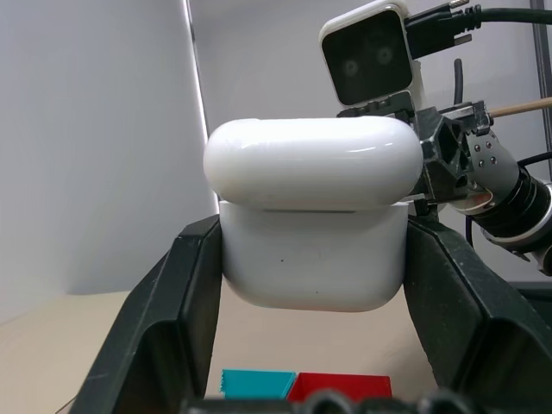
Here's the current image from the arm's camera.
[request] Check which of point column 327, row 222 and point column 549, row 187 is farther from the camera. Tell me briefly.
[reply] The more distant is point column 549, row 187.
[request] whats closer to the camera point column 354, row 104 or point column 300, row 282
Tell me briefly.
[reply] That would be point column 300, row 282.
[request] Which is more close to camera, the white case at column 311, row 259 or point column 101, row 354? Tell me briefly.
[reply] Should be point column 101, row 354.
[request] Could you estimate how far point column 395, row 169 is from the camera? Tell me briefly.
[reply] It's roughly 2.8 in from the lens.
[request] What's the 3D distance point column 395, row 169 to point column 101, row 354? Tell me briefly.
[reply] Estimated: 2.7 in.
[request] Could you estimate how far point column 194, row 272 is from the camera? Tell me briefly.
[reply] About 2.8 in from the camera.
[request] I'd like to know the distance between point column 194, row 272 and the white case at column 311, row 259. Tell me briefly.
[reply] I get 1.3 in.
